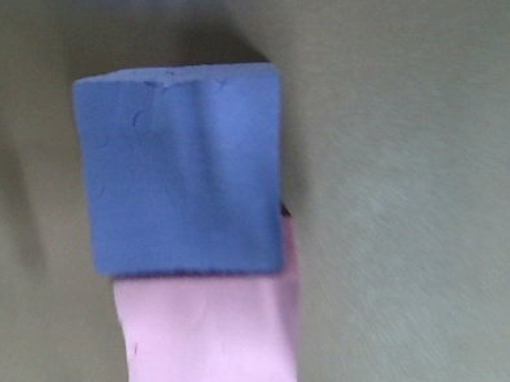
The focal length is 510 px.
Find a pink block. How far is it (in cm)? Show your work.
Pixel: (211, 339)
Edge pixels: (125, 333), (297, 332)
Size in pixels = sqrt((297 - 125)^2 + (333 - 332)^2) = 172 px
Physical size ≈ 5.4 cm
Depth = focal length * physical size / size in pixels = 510 * 5.4 / 172 = 16.0 cm
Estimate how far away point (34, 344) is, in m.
0.236
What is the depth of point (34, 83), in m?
0.197
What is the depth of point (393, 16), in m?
0.180
